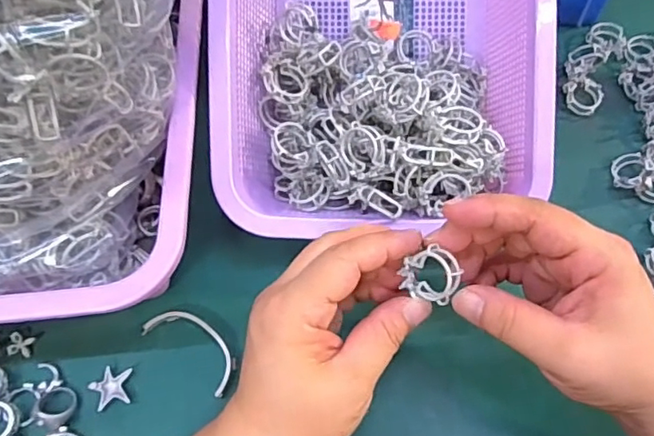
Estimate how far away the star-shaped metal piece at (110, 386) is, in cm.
32.4
